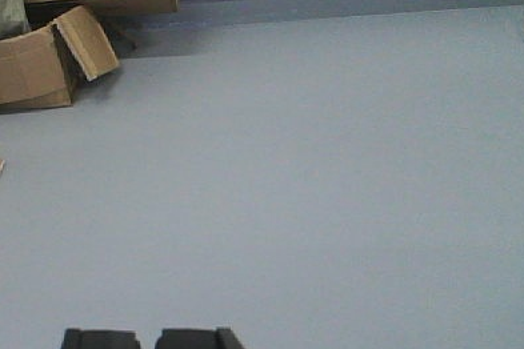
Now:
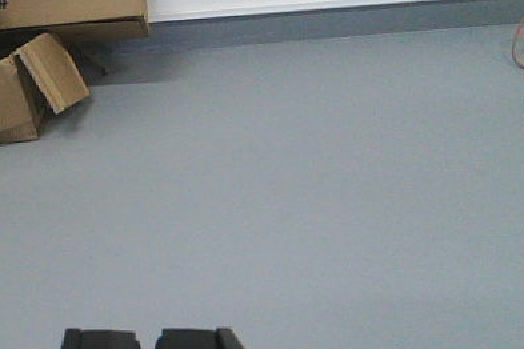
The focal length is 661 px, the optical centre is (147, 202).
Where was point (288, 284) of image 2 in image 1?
[304, 232]
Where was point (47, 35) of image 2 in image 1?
[81, 8]
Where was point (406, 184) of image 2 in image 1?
[418, 147]
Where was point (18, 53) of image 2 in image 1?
[54, 23]
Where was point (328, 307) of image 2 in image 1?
[340, 252]
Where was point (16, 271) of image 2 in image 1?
[53, 218]
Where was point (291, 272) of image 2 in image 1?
[307, 222]
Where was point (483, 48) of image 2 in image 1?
[498, 26]
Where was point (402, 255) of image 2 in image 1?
[411, 208]
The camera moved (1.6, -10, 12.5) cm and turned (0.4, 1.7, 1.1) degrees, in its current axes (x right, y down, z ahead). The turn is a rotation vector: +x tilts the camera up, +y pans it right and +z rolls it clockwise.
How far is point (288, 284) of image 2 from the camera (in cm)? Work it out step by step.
Match in image 1: (304, 232)
Lens distortion: small
Corrected for the turn = (304, 232) rotated by (-0.4, -1.7, -1.1) degrees = (284, 234)
Parallax in y = 234 - 284 = -50 px
Pixels from centre = 234 - 202 = 32 px
Depth = (focal length × move down - pixels from centre × move ahead) / parallax = (661 × (-10) - 32 × 12.5) / (-50) = (-6610 - 400) / (-50) = -7010 / (-50) = 140.2 cm
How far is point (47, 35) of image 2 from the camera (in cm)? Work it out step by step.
Match in image 1: (81, 8)
Lens distortion: small
Corrected for the turn = (81, 8) rotated by (-0.4, -1.7, -1.1) degrees = (58, 14)
Parallax in y = 14 - 35 = -21 px
Pixels from centre = 14 - 202 = -188 px
Depth = (focal length × move down - pixels from centre × move ahead) / parallax = (661 × (-10) - (-188) × 12.5) / (-21) = (-6610 - (-2350)) / (-21) = -4260 / (-21) = 202.9 cm
